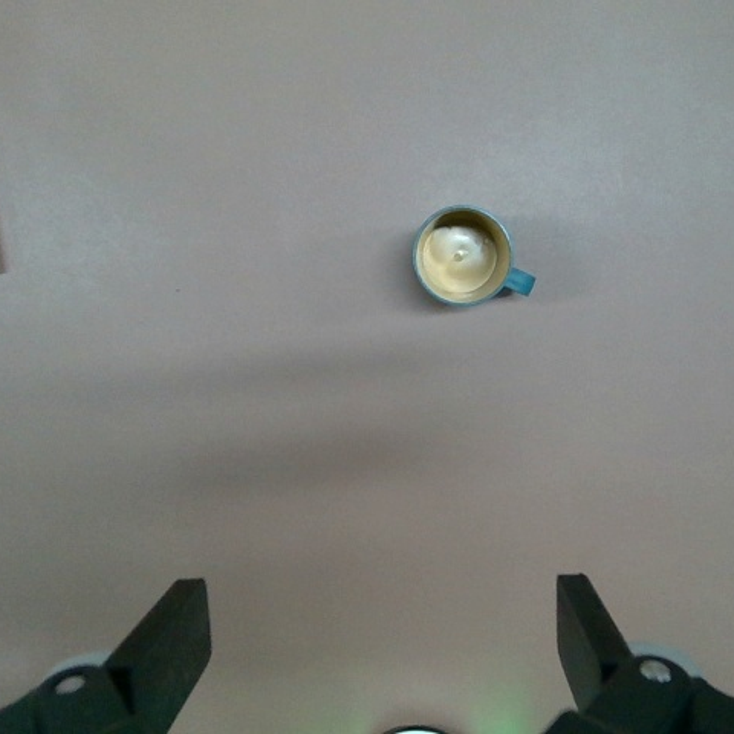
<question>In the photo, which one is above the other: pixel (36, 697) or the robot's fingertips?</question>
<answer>The robot's fingertips.</answer>
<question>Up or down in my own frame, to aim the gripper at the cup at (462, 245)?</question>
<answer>Up.</answer>
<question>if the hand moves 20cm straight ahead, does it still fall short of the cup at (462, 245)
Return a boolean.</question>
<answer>True</answer>
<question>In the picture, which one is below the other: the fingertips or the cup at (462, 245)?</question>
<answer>The fingertips.</answer>
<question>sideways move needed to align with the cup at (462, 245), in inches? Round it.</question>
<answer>2in to the right.</answer>
